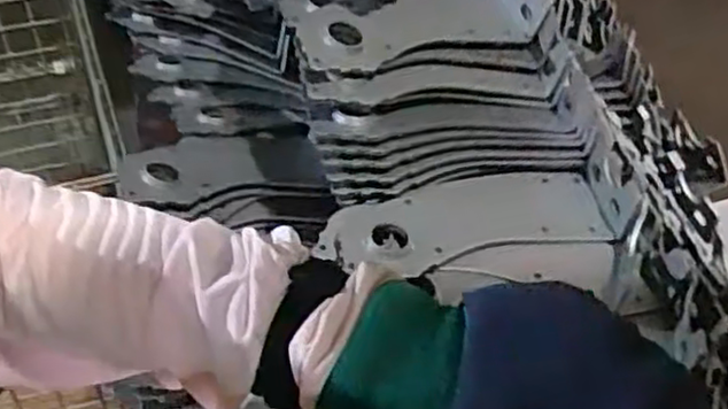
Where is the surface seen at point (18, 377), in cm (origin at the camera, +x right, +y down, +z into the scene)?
(-17.5, 8.8, 40.1)

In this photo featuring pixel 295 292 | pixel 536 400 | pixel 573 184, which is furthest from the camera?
pixel 573 184

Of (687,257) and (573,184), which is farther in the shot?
(573,184)

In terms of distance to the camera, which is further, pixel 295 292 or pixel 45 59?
pixel 45 59

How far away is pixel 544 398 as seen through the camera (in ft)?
0.967

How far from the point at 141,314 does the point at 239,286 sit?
0.146ft

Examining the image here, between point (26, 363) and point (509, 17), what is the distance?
1.214 feet

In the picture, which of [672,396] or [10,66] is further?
[10,66]

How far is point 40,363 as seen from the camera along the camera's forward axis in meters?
0.389

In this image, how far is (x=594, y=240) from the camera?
0.482 meters

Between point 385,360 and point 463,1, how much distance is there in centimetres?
32.0

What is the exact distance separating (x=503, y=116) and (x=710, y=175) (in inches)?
7.42

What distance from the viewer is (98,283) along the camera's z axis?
0.331 metres

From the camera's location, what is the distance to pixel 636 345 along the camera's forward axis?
12.45 inches

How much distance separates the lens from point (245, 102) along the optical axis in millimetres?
651

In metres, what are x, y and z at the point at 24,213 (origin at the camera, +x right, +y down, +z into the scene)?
(-0.146, 0.004, 0.341)

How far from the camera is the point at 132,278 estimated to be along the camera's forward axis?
332 millimetres

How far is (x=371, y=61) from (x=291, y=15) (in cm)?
6.5

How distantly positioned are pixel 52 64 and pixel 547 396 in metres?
1.219

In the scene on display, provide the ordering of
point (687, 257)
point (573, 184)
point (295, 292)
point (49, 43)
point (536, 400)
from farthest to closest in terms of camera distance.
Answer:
point (49, 43)
point (573, 184)
point (687, 257)
point (295, 292)
point (536, 400)

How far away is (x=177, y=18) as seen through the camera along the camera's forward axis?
27.15 inches

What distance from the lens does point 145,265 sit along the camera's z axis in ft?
1.102

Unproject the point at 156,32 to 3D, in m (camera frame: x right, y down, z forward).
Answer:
(-0.180, -0.149, 0.695)
